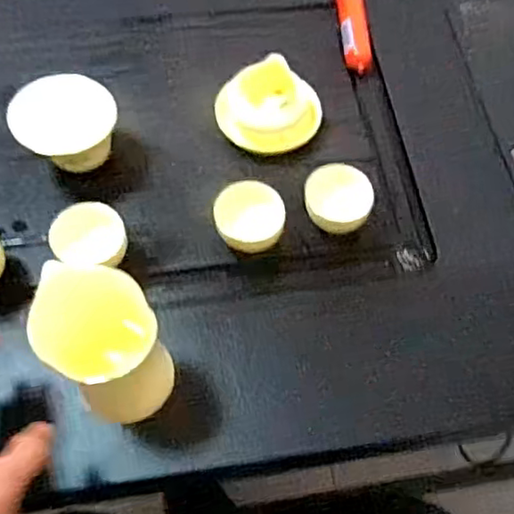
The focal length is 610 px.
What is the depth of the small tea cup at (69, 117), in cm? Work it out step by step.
Opposite edges: (6, 119), (117, 119)
Actual span: about 10.4 cm
Span in pixels = 117 - 6 = 111 px
Distance = focal length * actual span / span in pixels = 610 * 10.4 / 111 = 57.2 cm
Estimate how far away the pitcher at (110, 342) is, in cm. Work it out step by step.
Opposite edges: (109, 266), (109, 422)
Actual span: about 11.4 cm
Span in pixels = 422 - 266 = 156 px
Distance = focal length * actual span / span in pixels = 610 * 11.4 / 156 = 44.6 cm
